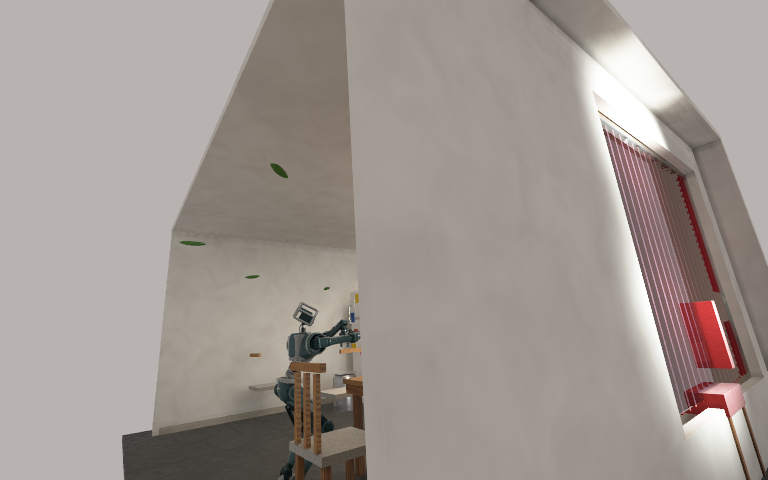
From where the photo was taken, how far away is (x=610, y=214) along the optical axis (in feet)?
6.34

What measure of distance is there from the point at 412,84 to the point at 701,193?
163.34 inches

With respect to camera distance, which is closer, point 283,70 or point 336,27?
point 336,27

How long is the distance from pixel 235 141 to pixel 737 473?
4376 millimetres

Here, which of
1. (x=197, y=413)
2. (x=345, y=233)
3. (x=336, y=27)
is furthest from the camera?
(x=345, y=233)

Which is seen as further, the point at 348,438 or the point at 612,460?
the point at 348,438

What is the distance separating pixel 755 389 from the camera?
2.89 metres

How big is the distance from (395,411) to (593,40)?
2735mm

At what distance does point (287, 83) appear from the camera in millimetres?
2552

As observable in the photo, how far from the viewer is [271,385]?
5239 mm

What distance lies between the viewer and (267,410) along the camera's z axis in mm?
5637

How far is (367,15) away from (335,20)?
1163 mm

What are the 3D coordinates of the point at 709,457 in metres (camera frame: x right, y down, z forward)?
(1.774, 1.186, 1.884)

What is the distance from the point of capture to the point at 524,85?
1687 millimetres

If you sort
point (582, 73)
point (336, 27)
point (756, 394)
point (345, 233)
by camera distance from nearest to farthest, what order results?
point (336, 27), point (582, 73), point (756, 394), point (345, 233)

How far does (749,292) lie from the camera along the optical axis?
3510 millimetres

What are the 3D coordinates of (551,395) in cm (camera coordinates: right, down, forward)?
(56.8, 52.7, 117.2)

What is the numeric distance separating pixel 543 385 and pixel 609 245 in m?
1.02

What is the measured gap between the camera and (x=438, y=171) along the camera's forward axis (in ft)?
3.67

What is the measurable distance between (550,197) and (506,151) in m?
0.33

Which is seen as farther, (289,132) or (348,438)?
(289,132)

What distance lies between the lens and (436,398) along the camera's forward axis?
87.9 centimetres

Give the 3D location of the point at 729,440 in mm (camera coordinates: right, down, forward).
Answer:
(2155, 1251, 2156)
